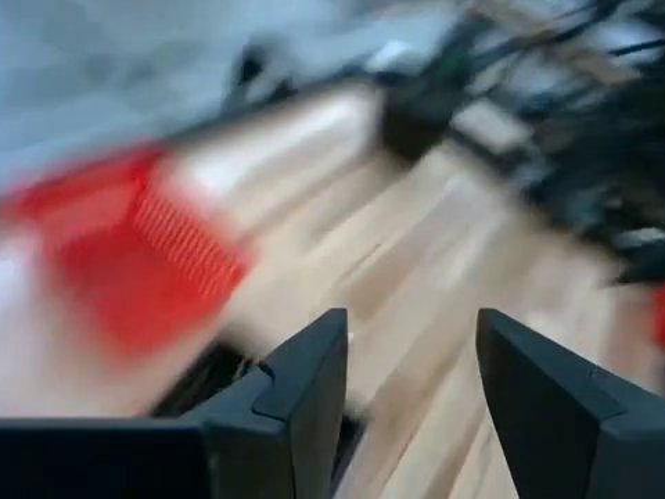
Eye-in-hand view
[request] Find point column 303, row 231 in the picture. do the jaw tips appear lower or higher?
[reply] lower
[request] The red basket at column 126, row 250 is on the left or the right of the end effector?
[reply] left
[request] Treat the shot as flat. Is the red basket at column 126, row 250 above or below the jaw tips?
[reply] above
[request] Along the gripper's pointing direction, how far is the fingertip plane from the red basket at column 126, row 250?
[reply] 0.262 meters
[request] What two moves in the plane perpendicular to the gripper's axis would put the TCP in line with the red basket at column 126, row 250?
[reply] 0.226 meters to the left, 0.072 meters down
